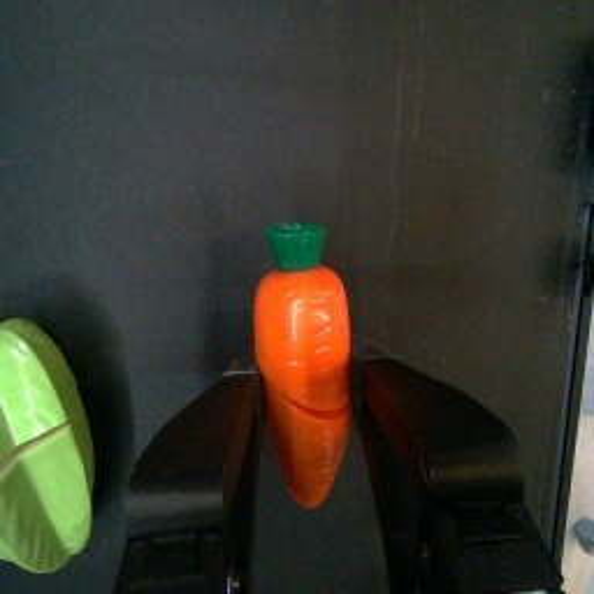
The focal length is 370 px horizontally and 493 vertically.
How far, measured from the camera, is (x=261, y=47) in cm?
14.1

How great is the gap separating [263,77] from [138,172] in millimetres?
57

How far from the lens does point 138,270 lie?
0.147 m

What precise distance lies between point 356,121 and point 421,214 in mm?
42

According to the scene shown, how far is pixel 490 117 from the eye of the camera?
160 millimetres

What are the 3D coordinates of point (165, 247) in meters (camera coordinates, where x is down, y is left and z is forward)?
(-0.016, 0.054, 0.147)

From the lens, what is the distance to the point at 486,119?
0.523 ft

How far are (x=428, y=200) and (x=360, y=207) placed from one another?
0.103 ft

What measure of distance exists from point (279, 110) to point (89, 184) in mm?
77

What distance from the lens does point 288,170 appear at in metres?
0.150

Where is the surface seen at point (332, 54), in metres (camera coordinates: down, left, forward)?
(-0.074, -0.014, 0.146)

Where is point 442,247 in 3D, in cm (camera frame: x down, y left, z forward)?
(-1.8, -6.6, 16.6)

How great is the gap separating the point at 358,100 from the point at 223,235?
70mm

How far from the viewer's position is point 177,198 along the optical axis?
14.5 cm

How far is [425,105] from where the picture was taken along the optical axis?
15.5 centimetres

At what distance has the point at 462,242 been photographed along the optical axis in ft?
0.550

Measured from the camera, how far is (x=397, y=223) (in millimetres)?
161

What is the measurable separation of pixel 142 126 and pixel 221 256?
0.048 meters
